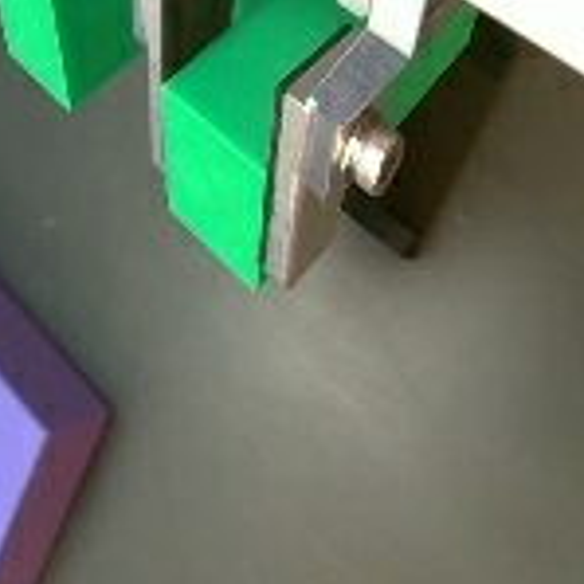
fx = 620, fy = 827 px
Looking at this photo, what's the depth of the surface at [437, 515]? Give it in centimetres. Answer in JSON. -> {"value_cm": 25.0}
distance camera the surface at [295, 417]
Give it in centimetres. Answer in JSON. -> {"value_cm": 26.5}
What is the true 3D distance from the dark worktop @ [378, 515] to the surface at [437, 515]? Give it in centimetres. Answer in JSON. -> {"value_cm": 2.3}
